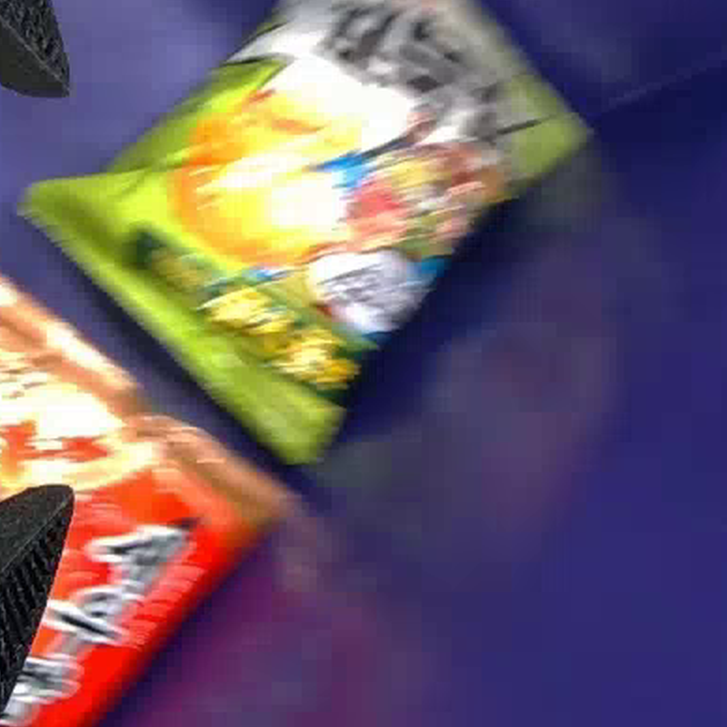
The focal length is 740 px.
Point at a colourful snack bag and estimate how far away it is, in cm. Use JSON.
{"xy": [283, 218], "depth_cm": 32.3}
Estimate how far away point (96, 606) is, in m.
0.279
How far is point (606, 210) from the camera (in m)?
0.312
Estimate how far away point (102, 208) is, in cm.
31.0
